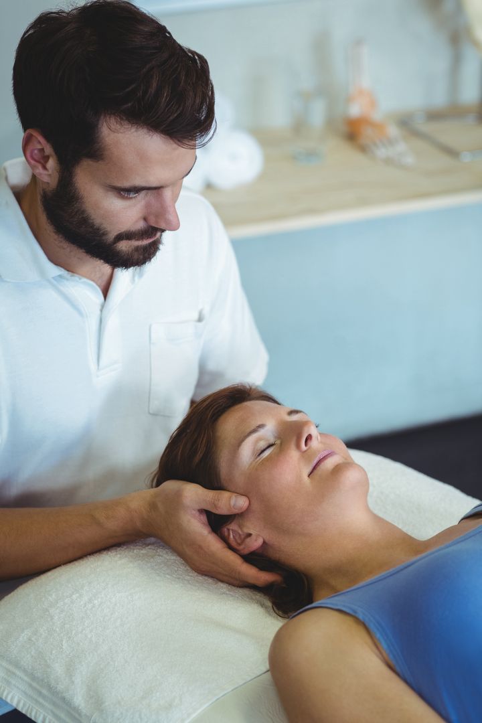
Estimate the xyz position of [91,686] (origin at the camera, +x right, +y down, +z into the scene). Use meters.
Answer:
(-0.21, 0.45, 1.16)

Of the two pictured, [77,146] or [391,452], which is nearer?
[77,146]

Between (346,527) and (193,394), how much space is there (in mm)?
629

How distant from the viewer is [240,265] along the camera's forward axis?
2529 mm

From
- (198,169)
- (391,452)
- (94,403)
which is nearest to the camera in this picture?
(94,403)

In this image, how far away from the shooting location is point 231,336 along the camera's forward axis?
5.86 ft

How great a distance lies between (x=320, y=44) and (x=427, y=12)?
349 millimetres

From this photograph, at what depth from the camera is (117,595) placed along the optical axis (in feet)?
4.20

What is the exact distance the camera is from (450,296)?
2.79m

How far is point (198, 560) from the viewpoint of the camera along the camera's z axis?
1314 mm

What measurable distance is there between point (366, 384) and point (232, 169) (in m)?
0.98

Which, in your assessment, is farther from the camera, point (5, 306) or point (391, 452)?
point (391, 452)

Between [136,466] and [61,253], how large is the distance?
0.45 meters

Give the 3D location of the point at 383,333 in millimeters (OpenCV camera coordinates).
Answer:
(473, -92, 2791)

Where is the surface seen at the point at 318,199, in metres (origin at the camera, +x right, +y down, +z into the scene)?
(0.20, -0.41, 2.14)

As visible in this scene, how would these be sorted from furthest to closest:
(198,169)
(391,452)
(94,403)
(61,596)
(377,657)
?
1. (391,452)
2. (198,169)
3. (94,403)
4. (61,596)
5. (377,657)

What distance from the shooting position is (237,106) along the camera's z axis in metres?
2.50

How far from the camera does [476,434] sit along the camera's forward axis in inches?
116

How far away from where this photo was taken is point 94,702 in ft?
3.75

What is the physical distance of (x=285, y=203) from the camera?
2.13m

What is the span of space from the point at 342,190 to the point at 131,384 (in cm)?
89

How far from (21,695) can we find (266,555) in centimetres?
42

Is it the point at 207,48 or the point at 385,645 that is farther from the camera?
the point at 207,48
